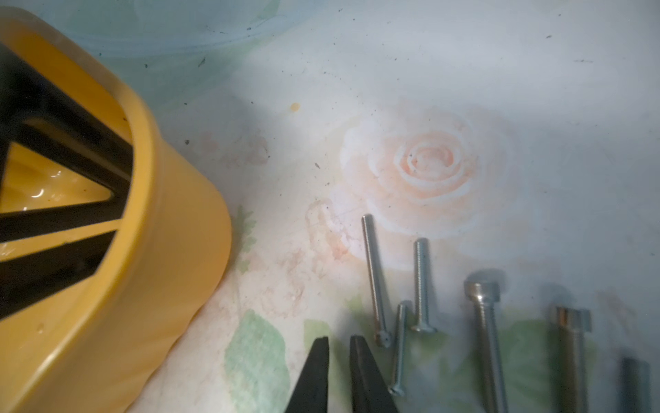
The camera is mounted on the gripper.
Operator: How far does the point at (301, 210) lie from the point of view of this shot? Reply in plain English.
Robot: Looks like 12.9 centimeters.
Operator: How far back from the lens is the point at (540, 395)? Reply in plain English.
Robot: It's about 9.3 centimeters away.
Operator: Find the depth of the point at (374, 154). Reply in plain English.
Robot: It's roughly 13.3 centimeters from the lens.
